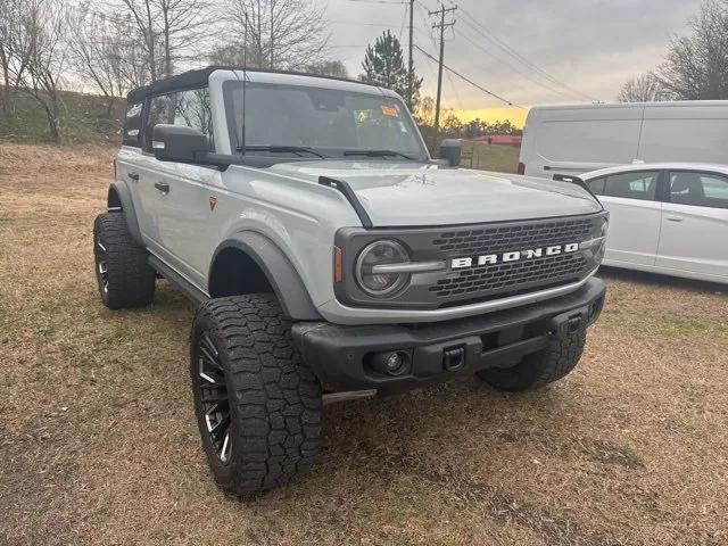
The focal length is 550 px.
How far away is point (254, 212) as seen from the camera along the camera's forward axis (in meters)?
2.54

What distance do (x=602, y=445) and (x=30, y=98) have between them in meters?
26.2

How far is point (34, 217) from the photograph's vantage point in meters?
9.61

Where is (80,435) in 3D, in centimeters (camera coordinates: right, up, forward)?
(-151, -86, 291)

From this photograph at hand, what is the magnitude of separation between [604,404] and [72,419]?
3157 millimetres

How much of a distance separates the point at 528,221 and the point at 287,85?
1.83m

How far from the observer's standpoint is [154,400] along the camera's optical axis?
10.8ft

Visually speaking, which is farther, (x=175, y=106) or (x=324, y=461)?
(x=175, y=106)

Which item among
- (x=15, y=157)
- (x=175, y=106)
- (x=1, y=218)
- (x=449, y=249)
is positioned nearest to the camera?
(x=449, y=249)

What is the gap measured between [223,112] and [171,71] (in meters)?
22.1

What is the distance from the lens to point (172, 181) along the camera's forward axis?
360 cm

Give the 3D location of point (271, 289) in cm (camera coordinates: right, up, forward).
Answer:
(-46, -8, 271)

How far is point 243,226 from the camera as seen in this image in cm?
262

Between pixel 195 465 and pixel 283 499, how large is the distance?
531 millimetres

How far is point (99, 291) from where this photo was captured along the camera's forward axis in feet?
17.1

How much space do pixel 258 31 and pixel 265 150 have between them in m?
14.0

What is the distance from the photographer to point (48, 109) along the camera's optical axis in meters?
20.0

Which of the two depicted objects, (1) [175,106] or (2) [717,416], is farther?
(1) [175,106]

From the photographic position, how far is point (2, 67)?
19844 mm

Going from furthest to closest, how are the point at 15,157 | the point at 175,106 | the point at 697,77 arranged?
the point at 697,77 → the point at 15,157 → the point at 175,106

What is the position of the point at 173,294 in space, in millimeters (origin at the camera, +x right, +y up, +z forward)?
(-1885, -208, 5402)

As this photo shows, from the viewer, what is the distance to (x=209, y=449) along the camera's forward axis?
8.43 ft

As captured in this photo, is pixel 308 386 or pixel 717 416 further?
pixel 717 416
